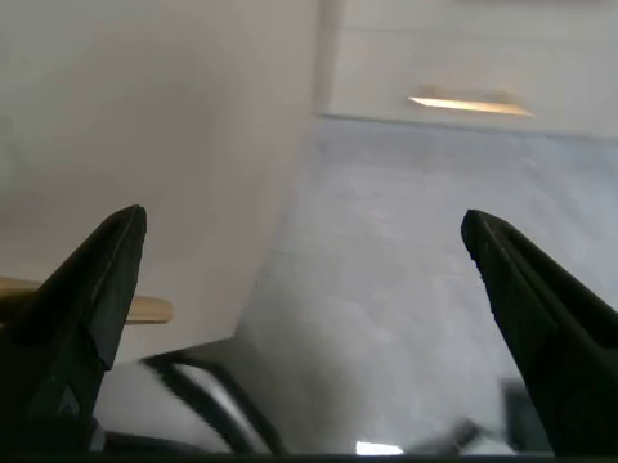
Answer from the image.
The spot at pixel column 470, row 81: how much farther than the spot at pixel column 260, row 439? Use inches. Reply in plain English. Answer: The spot at pixel column 470, row 81 is farther by 4.4 inches.
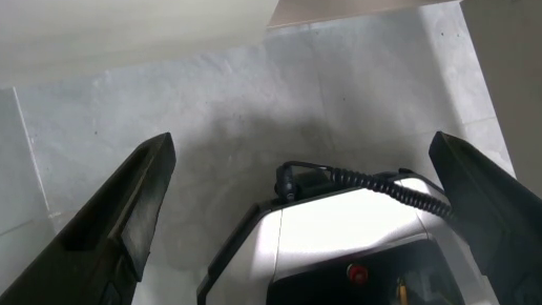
The spot at pixel column 342, row 139: how much farther than the spot at pixel column 357, row 176? Use inches. Reply in plain English. Answer: The spot at pixel column 342, row 139 is farther by 9.6 inches.
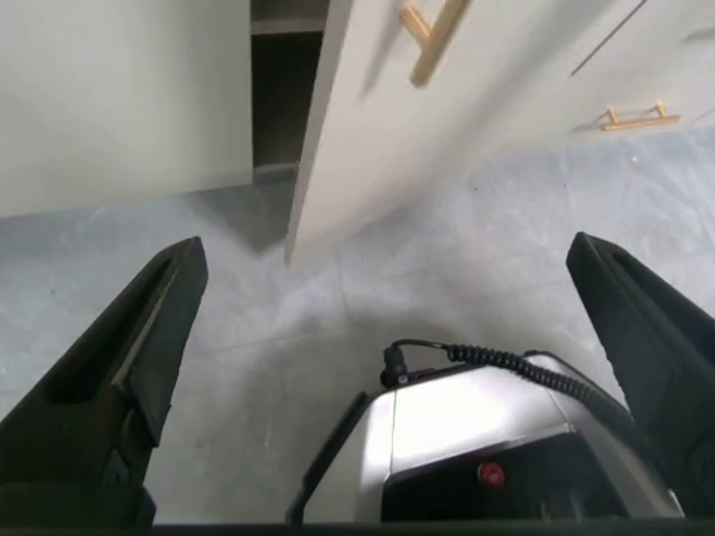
The spot at pixel column 188, row 134: how much farther than the spot at pixel column 12, row 58? Use inches. Reply in plain English. Answer: The spot at pixel column 188, row 134 is farther by 6.8 inches.
